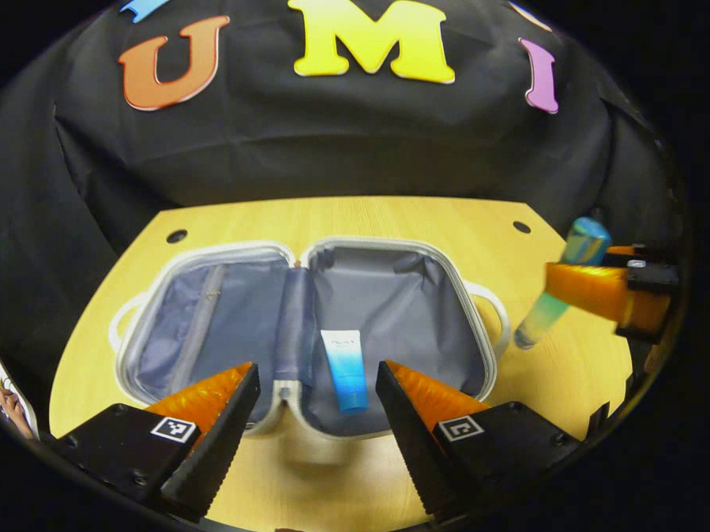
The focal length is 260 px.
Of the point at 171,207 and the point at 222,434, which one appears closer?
the point at 222,434

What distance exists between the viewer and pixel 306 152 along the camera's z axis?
0.49 m

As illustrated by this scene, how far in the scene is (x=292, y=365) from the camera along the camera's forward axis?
0.21m

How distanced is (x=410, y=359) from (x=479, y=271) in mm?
240

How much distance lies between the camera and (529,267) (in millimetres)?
434

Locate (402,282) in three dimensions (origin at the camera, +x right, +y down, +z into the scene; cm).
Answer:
(7.1, 2.9, 37.3)

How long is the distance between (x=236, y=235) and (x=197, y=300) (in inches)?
8.90

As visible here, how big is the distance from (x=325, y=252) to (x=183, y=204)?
0.47m

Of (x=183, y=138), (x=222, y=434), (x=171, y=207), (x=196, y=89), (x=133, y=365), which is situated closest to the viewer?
(x=222, y=434)

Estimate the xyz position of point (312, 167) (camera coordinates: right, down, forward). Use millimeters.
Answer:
(-90, -250, 520)

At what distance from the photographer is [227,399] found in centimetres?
8.9

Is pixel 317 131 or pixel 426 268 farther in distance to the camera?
pixel 317 131

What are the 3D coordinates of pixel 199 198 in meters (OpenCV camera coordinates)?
(-0.388, -0.196, 0.530)

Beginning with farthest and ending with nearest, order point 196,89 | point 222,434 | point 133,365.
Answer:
point 196,89 > point 133,365 > point 222,434

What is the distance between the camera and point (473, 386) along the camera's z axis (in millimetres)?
211

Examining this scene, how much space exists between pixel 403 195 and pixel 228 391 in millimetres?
603

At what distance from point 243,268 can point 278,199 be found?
1.009ft

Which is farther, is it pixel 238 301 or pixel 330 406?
pixel 238 301

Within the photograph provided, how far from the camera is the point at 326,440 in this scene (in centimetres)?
19.5

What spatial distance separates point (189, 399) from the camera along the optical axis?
0.261ft

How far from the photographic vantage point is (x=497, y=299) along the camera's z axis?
30.6cm

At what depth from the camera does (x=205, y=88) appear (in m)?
0.33

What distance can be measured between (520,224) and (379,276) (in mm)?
464
